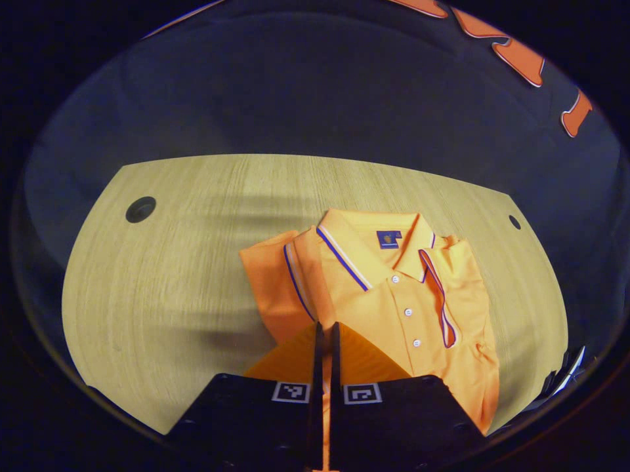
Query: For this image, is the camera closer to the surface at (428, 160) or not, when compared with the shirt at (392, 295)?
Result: no
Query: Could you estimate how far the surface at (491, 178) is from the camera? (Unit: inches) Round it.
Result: 15 in.
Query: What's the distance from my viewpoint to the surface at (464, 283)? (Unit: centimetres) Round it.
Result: Looks like 23 cm.
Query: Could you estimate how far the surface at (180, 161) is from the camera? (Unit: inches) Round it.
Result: Its depth is about 12 in.
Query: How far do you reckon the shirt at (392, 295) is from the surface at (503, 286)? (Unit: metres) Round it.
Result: Straight line: 0.25 m.
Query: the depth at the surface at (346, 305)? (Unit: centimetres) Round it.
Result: Around 20 cm.
